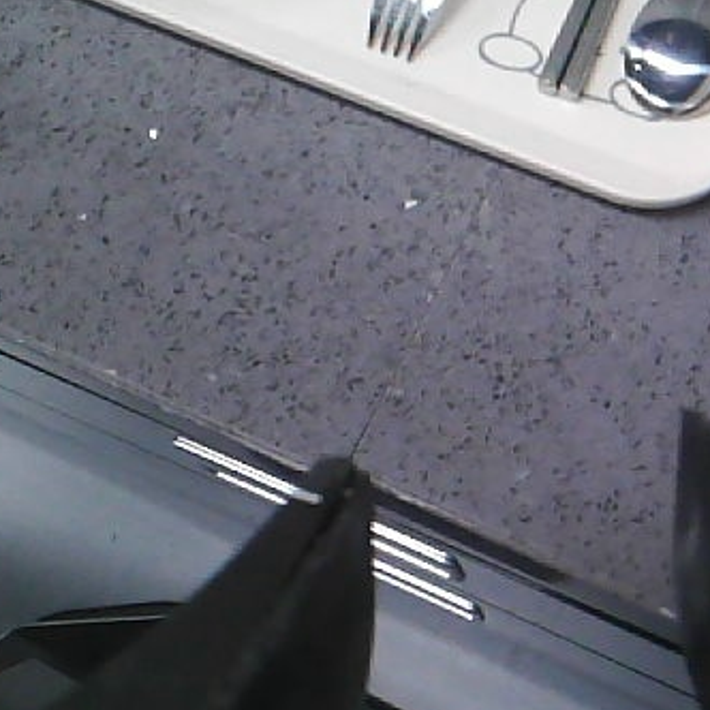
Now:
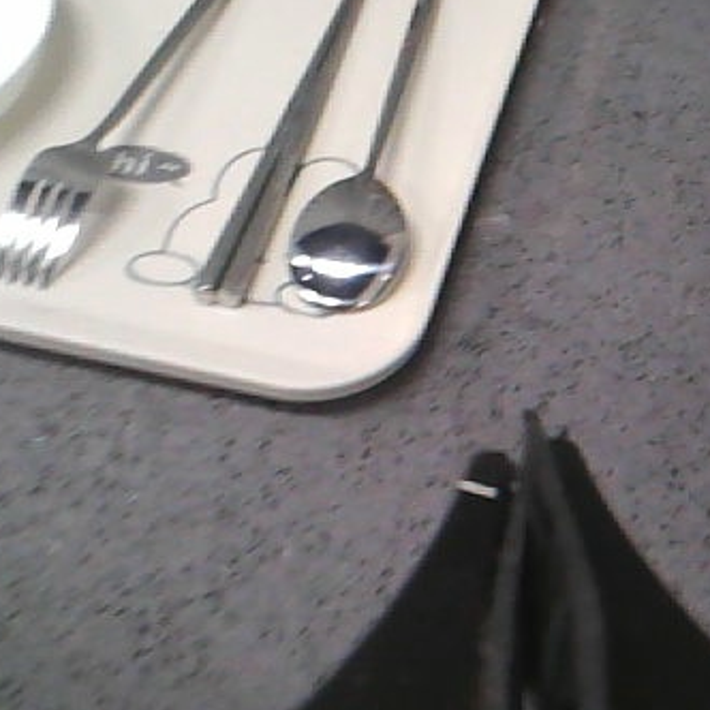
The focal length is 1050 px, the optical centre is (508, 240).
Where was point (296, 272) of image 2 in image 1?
[630, 70]
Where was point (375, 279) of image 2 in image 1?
[704, 82]
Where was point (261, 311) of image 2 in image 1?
[598, 107]
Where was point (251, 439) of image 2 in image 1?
[584, 230]
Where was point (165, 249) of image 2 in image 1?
[512, 31]
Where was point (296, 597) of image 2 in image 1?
[617, 378]
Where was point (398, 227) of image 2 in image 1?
out of view
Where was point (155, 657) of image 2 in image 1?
[509, 401]
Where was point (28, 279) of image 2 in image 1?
[396, 51]
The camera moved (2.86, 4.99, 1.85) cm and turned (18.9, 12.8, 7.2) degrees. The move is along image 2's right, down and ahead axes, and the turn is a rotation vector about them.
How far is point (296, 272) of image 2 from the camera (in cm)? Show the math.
In image 1: (630, 70)
Lens distortion: small
Without the rotation = (630, 70) rotated by (-18.9, -12.8, -7.2) degrees = (393, 421)
Shift in y = 421 - 272 = 149 px
Pixels from centre = 421 - 240 = 181 px
Depth = (focal length * move down - pixels from centre * move ahead) / shift = (1050 * 4.99 - 181 * 1.85) / 149 = (5239.5 - 334.85) / 149 = 4904.65 / 149 = 32.9 cm
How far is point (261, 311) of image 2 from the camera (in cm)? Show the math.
In image 1: (598, 107)
Lens distortion: small
Without the rotation = (598, 107) rotated by (-18.9, -12.8, -7.2) degrees = (365, 463)
Shift in y = 463 - 311 = 152 px
Pixels from centre = 463 - 240 = 223 px
Depth = (focal length * move down - pixels from centre * move ahead) / shift = (1050 * 4.99 - 223 * 1.85) / 152 = (5239.5 - 412.55) / 152 = 4826.95 / 152 = 31.8 cm
